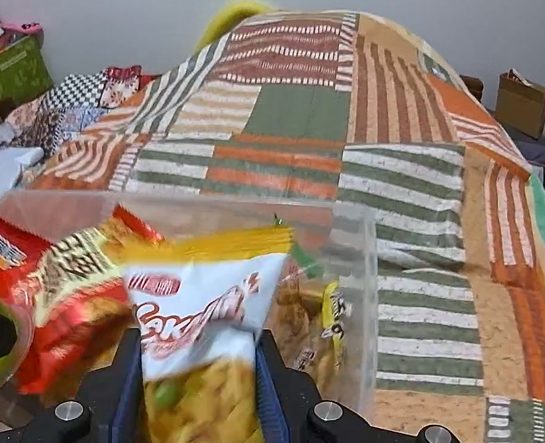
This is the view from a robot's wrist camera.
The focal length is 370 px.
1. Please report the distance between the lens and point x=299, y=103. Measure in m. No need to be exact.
around 0.42 m
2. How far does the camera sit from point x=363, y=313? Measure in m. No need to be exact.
around 0.14 m
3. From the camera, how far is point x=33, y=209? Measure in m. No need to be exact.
around 0.23 m
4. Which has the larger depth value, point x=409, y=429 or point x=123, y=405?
point x=409, y=429
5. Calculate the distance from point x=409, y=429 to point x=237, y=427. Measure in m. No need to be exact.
around 0.12 m
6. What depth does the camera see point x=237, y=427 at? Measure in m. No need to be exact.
around 0.09 m
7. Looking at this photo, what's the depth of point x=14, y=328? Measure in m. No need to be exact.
around 0.11 m
